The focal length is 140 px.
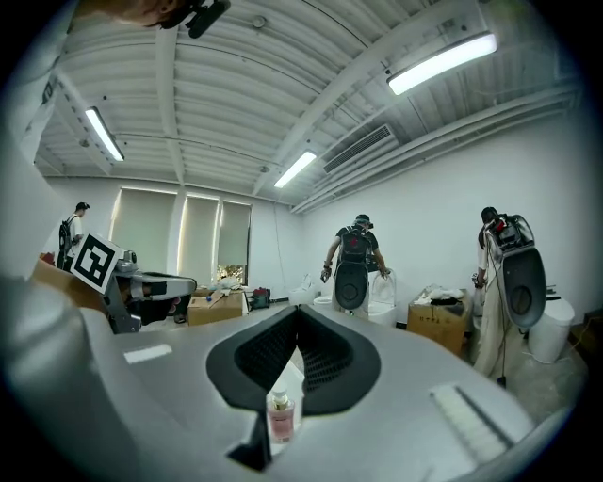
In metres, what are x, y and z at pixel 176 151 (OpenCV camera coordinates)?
(-3.682, -2.602, 3.229)

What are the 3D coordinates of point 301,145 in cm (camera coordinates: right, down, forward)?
(14.8, -249.1, 356.2)

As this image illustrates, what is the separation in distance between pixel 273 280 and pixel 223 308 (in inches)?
123.78

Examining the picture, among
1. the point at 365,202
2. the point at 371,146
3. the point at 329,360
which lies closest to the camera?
the point at 329,360

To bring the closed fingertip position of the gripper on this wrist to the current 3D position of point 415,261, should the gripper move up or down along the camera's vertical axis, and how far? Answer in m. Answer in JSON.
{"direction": "down", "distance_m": 0.578}

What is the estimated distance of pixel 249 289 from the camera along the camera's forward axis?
5.516m

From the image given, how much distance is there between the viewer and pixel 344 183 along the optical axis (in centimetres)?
448.0

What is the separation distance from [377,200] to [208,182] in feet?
20.085

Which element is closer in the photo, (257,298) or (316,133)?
(316,133)

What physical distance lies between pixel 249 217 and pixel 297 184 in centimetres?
255.2

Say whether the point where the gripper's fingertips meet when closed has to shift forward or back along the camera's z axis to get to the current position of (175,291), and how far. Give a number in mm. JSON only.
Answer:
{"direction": "forward", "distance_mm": 54}

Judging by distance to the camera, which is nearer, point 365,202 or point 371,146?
point 371,146

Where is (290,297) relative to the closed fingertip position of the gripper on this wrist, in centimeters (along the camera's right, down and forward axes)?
(-21.0, 221.8, 484.5)

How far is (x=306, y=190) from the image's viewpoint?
5.842 m

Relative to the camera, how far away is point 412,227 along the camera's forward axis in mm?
3064

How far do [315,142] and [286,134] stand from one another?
789mm

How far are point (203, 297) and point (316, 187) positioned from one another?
17.774ft

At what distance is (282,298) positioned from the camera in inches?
235.59

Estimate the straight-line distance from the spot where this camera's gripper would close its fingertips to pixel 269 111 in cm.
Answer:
380.9

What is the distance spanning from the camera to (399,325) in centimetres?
277.4

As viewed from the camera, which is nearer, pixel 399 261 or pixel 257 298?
pixel 399 261

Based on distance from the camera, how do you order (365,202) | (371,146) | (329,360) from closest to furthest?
(329,360), (371,146), (365,202)

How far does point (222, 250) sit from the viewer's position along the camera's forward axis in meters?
5.440

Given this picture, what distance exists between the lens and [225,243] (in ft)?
18.155

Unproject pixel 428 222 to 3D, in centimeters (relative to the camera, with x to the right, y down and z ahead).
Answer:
(317.2, -31.4, 272.6)

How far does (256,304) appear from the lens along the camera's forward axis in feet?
16.832

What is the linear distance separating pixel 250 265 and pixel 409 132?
6905 mm
